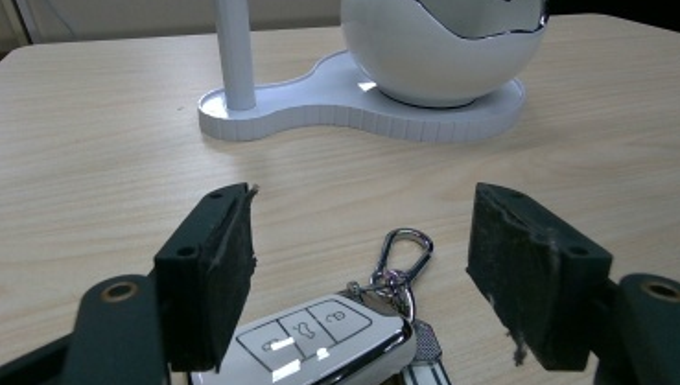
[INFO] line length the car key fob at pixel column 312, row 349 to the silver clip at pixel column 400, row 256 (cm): 7.6
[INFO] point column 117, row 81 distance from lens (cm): 32.3
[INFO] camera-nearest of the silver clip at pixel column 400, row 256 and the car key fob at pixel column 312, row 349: car key fob
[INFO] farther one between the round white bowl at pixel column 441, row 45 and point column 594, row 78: point column 594, row 78
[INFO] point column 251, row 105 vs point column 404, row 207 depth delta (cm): 5.3
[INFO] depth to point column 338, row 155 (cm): 24.6
